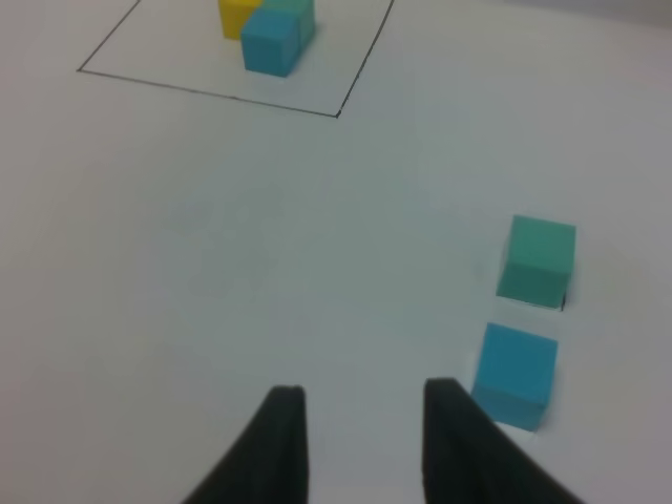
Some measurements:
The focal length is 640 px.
### Gripper fingertips — closer to the sky-blue cube at (515, 375) or the teal-green cube at (538, 259)?
The sky-blue cube.

